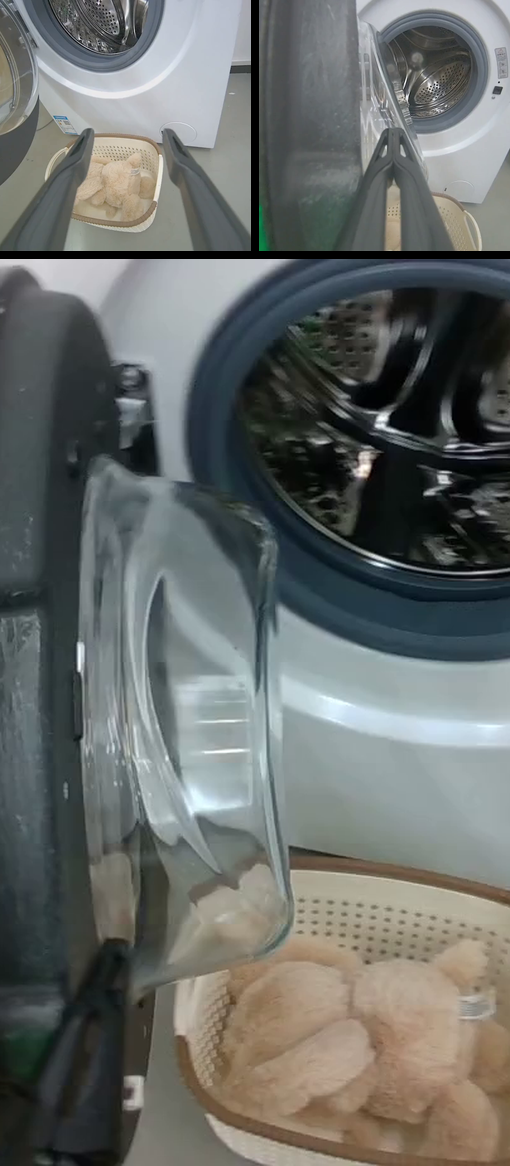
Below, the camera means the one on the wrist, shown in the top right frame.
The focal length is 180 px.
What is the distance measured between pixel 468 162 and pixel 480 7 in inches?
17.92

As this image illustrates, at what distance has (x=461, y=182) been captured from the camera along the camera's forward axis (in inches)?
25.39

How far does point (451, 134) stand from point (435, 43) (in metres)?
0.41

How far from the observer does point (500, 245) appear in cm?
58.1

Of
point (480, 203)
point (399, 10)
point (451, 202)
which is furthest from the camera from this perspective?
point (480, 203)

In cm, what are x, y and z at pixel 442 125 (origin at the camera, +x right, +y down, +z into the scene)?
(18.0, 0.0, 56.0)

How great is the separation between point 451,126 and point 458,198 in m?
0.32

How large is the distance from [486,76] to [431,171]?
0.36 meters

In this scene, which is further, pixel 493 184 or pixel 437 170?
pixel 493 184

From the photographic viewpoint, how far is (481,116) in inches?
20.75

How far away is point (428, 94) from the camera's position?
87.7 centimetres

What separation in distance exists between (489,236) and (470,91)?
0.52 meters

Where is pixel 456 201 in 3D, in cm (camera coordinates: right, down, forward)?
(22.1, 23.6, 54.6)

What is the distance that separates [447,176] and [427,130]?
0.20 meters

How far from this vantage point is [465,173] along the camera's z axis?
62.1 centimetres

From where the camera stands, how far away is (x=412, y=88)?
883mm

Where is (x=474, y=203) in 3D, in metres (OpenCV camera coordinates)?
(0.371, 0.327, 0.727)

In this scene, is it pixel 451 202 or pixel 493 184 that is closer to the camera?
pixel 451 202

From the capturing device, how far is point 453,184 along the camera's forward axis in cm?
65.3

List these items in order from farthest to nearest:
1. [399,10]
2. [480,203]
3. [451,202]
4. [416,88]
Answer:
1. [416,88]
2. [480,203]
3. [451,202]
4. [399,10]

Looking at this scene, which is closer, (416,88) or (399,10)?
(399,10)

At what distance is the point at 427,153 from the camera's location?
60.4 centimetres

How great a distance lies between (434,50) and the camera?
2.535ft
